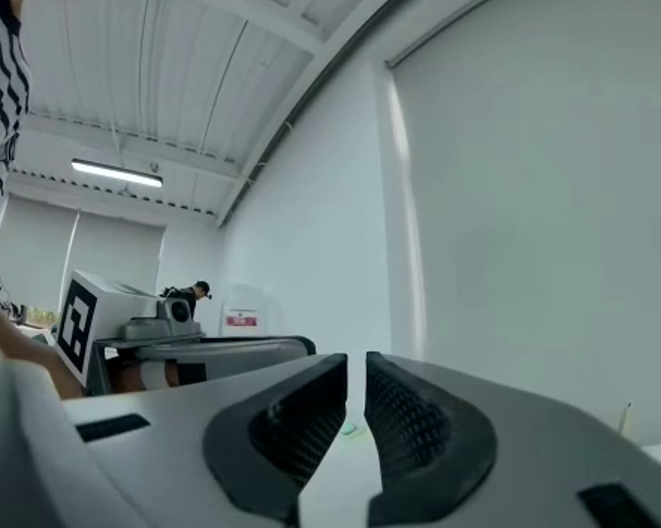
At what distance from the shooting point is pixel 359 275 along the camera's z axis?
0.797 metres

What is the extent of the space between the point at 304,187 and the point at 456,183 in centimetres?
88.9

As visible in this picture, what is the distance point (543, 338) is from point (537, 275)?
164 millimetres

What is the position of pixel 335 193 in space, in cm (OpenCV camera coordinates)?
(2.1, -32.2, 100.4)

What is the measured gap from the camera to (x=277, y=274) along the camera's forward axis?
1.451 meters

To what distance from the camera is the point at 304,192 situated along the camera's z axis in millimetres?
1301

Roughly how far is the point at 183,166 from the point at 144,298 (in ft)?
9.388

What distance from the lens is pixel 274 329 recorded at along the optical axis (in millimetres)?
1374

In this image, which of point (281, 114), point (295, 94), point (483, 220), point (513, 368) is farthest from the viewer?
point (281, 114)

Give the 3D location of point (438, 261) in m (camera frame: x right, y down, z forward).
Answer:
(0.364, -0.005, 0.711)

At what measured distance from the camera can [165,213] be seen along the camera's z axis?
355.9 centimetres

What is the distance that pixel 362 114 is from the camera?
91.6cm

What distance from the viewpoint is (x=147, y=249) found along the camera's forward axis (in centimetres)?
345.6

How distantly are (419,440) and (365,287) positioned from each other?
2.309ft

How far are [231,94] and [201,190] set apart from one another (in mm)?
1997

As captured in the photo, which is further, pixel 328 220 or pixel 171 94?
pixel 171 94

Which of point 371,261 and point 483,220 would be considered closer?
point 483,220

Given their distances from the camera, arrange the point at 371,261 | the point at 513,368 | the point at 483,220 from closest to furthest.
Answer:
the point at 513,368, the point at 483,220, the point at 371,261

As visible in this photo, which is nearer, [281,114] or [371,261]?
[371,261]

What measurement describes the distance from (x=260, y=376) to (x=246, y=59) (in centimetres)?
201.4

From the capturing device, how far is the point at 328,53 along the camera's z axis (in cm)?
106.4

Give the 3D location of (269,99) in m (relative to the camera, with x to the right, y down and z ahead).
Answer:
(-0.552, -1.400, 1.640)

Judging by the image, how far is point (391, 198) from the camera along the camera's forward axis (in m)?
0.768
